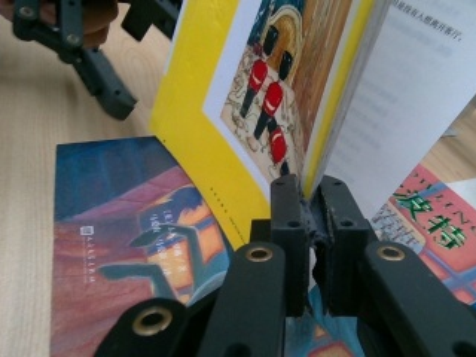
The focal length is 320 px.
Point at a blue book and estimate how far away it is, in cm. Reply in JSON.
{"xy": [128, 223], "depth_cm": 16.1}
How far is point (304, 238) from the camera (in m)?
0.073
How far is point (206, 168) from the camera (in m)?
0.181
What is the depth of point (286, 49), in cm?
11.7
